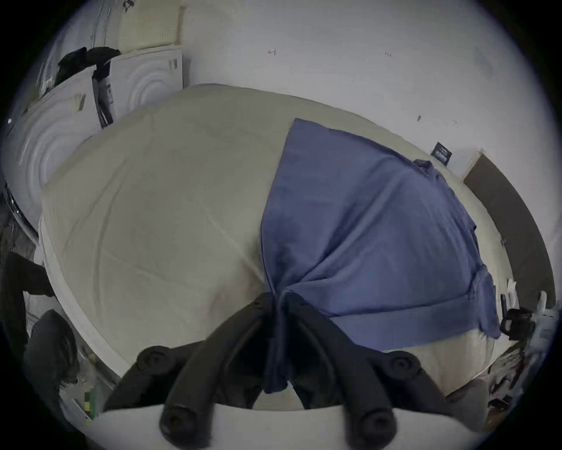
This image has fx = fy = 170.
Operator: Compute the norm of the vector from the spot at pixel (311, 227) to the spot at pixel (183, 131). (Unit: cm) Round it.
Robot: Best guess: 36 cm.
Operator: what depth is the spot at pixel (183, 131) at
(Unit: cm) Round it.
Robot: Roughly 30 cm.
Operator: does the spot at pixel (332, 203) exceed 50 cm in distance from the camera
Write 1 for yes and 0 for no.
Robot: 0
